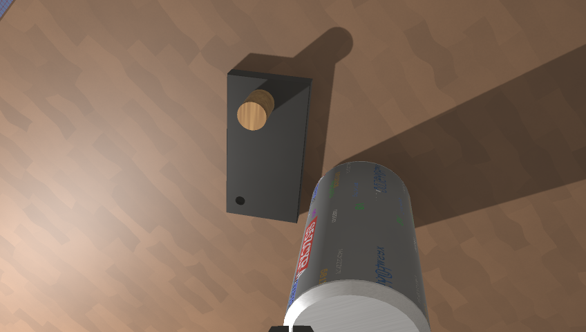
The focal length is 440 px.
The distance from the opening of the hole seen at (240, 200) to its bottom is 4 mm.
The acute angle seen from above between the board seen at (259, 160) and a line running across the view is 86 degrees.
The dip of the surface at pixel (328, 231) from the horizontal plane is 90 degrees.
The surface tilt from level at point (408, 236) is 90 degrees.
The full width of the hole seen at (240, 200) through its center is 7 mm.
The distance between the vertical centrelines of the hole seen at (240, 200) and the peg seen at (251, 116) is 74 mm.
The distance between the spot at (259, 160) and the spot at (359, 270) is 120 mm.
